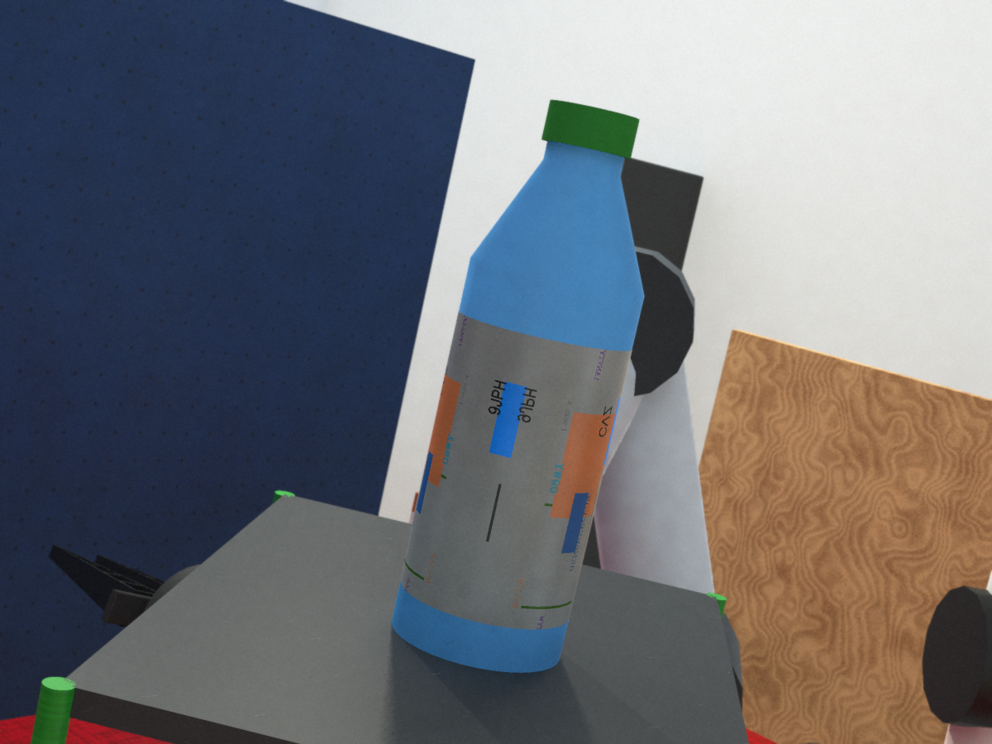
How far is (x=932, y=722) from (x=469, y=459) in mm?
1132

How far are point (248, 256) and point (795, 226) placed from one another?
2636mm

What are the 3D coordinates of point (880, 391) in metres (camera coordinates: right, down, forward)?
(0.400, 0.020, 1.502)

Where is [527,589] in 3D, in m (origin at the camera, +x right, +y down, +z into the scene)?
(0.010, 0.070, 0.466)

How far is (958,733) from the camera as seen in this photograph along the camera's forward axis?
3.285ft

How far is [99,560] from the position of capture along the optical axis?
943 mm

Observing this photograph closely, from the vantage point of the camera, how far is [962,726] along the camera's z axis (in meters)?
0.995

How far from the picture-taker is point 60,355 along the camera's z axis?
1318 mm

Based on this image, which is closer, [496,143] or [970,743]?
[970,743]

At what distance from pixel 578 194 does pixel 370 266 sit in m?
1.129

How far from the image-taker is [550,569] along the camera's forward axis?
0.468m

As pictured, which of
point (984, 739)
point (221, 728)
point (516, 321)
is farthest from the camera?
point (984, 739)

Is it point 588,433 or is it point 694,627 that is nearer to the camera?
point 588,433

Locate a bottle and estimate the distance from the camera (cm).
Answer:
(527, 408), 45.6 cm

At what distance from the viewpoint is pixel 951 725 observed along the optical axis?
1.014 metres

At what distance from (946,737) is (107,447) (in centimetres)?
80.1

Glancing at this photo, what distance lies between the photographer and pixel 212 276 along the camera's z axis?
142.1 centimetres

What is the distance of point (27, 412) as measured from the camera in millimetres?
1308
